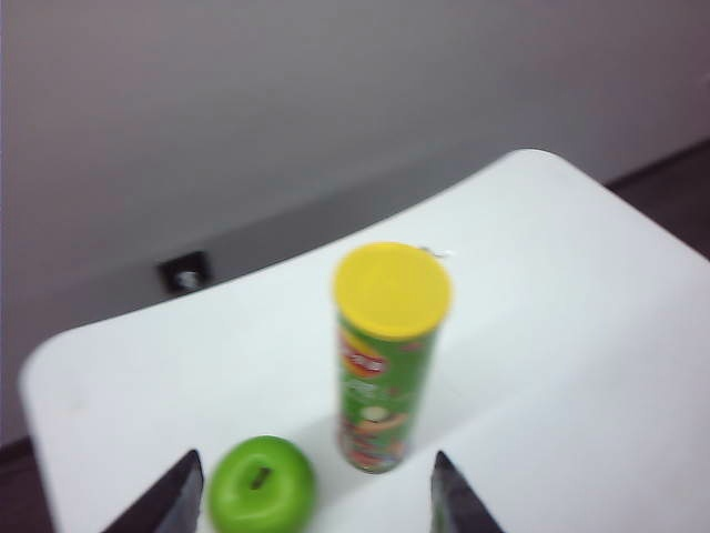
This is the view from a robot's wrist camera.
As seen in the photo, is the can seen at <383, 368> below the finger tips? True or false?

false

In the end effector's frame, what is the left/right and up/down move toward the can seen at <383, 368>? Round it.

right 2 centimetres, then down 11 centimetres

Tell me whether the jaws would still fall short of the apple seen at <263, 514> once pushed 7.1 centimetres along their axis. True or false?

true

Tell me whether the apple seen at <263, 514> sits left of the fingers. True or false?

true

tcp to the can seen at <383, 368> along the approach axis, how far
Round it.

16 centimetres

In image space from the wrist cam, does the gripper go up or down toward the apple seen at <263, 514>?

down

